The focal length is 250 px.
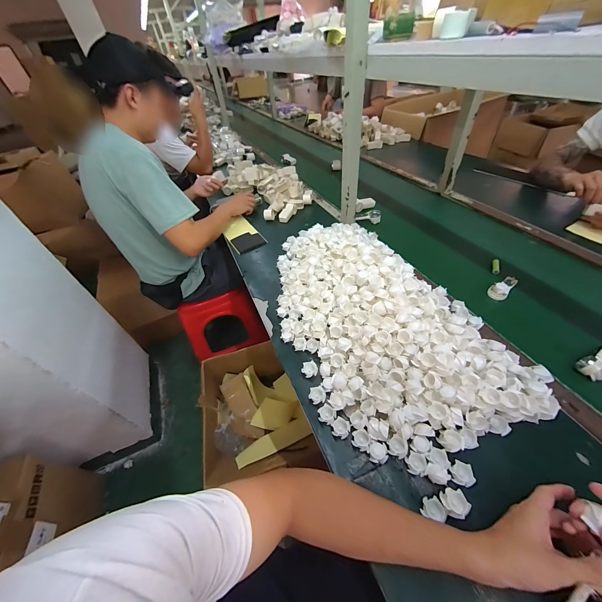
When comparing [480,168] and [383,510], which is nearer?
[383,510]

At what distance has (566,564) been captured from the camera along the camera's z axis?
0.862ft

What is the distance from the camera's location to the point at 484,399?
40.4 cm

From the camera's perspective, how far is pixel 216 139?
5.430 ft

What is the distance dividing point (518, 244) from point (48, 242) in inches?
100.62

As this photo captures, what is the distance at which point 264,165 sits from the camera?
127.5 centimetres

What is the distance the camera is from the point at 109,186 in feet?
2.434

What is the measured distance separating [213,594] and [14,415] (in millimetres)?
893

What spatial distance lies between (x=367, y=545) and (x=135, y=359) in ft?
4.068

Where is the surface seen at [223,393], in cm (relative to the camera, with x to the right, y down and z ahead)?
(-31.5, 37.5, 102.5)

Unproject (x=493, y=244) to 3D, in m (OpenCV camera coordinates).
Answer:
(0.623, -0.184, 0.820)

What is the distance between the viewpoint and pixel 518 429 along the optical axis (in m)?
0.425

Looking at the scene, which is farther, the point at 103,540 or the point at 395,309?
the point at 395,309

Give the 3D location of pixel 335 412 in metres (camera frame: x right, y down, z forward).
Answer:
(0.063, 0.202, 0.457)

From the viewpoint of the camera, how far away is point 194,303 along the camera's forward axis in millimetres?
1090

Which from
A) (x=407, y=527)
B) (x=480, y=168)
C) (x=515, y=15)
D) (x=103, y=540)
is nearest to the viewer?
(x=103, y=540)

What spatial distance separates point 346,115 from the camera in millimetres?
689

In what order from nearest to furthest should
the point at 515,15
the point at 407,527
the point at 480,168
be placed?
the point at 407,527 → the point at 515,15 → the point at 480,168

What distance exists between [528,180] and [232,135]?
170.6 centimetres

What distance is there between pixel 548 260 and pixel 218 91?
2614mm

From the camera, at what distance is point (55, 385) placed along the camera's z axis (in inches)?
29.14

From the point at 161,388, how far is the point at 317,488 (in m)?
1.277

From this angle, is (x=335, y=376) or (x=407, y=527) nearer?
(x=407, y=527)
